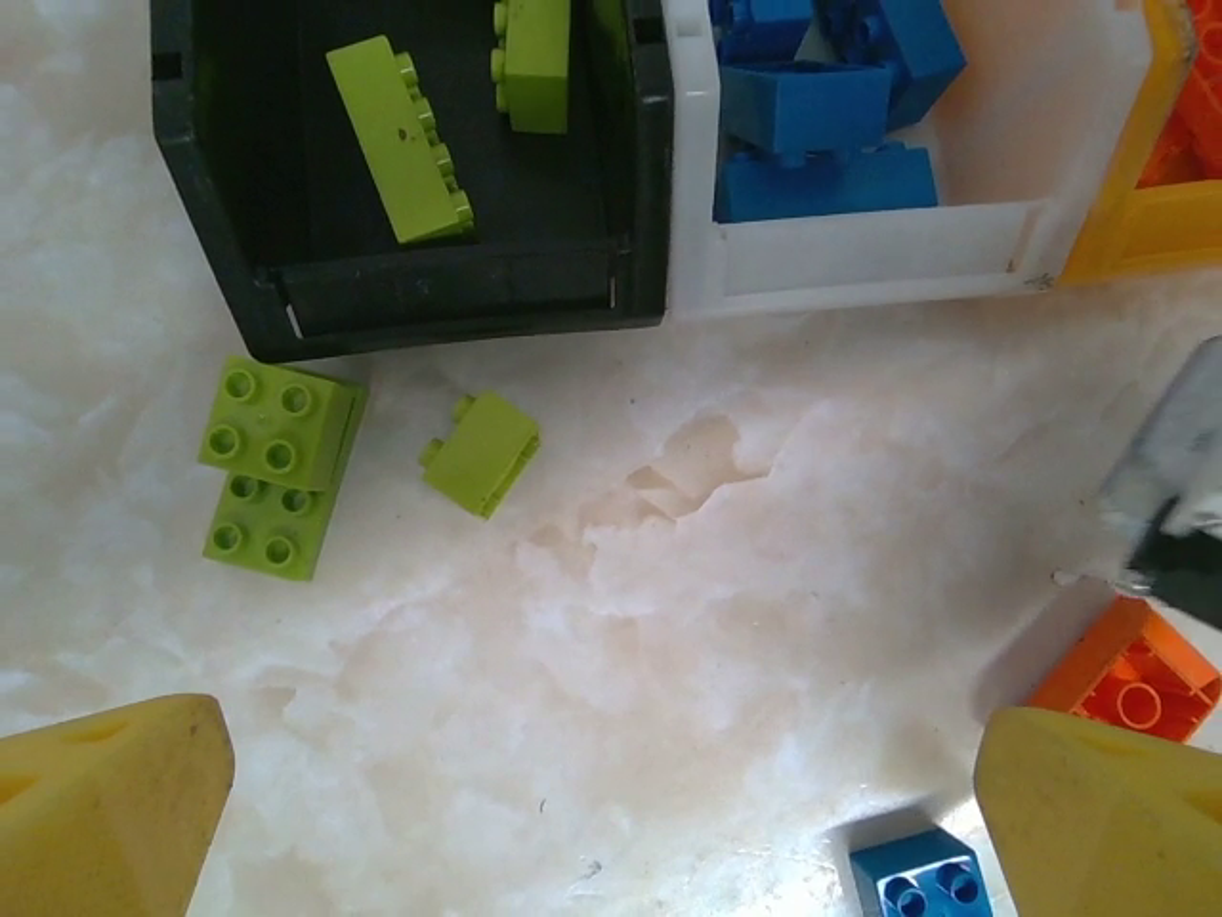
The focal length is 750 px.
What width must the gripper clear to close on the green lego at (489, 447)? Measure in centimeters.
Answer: 2.1 cm
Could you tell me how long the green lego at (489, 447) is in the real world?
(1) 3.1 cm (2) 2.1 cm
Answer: 1
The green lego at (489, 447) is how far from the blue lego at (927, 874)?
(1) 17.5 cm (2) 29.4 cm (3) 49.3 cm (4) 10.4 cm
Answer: 1
